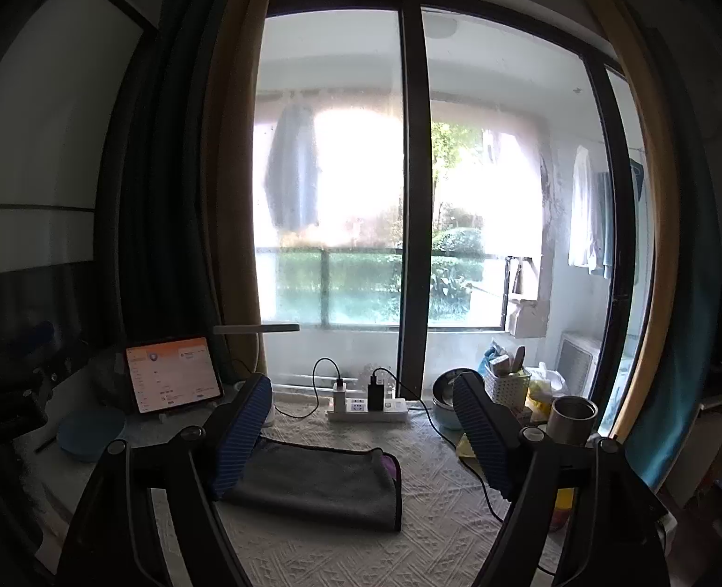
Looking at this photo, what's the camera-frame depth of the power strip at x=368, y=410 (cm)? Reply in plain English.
Looks like 64.4 centimeters.
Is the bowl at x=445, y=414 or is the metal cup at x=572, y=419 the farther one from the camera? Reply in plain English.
The bowl is farther.
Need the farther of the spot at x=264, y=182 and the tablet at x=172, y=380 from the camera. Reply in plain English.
The spot at x=264, y=182 lies farther out.
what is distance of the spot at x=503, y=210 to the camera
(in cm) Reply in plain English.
77.5 centimeters or so.
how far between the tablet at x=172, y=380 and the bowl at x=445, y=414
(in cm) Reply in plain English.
That's roughly 64.7 centimeters.
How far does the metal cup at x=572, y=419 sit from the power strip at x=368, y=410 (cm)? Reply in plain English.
Somewhere around 45.1 centimeters.
